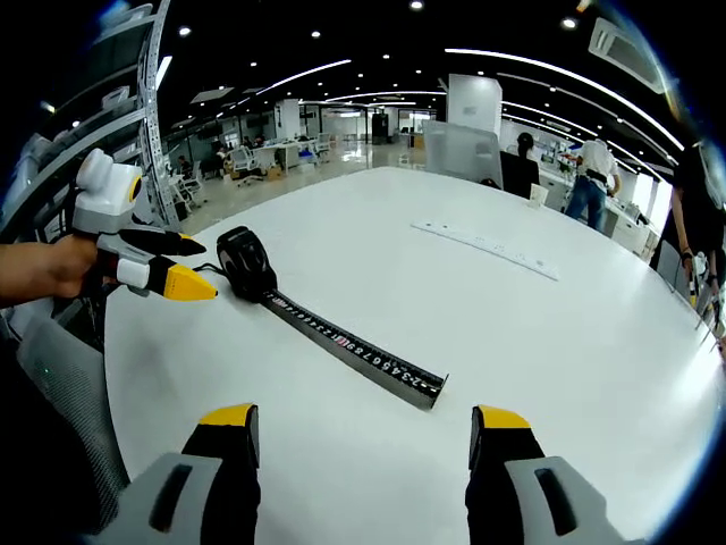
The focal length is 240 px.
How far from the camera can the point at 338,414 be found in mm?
173

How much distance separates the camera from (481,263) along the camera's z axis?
0.338m

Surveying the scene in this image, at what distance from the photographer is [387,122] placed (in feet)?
15.286

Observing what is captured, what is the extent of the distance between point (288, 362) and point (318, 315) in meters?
0.067

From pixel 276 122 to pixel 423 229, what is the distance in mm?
6298

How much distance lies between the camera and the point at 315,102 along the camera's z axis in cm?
459.7

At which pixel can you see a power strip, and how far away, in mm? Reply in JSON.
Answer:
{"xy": [482, 245], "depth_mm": 383}

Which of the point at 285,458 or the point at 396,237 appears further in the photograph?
the point at 396,237

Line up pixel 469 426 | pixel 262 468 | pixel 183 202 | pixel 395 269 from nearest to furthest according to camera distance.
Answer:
pixel 262 468
pixel 469 426
pixel 395 269
pixel 183 202

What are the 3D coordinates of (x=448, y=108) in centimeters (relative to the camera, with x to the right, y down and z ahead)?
(180.0, -394.3, 389.5)

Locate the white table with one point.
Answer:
(567, 376)

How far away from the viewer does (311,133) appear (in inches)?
190.78

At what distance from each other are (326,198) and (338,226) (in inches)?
8.05

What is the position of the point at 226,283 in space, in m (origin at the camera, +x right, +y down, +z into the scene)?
(-0.209, -0.010, 0.317)

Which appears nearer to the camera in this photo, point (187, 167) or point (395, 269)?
point (395, 269)

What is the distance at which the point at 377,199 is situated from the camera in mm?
574

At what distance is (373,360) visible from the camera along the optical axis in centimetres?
20.3

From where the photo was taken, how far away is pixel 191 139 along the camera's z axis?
3745 millimetres

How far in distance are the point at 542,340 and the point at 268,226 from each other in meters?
0.519
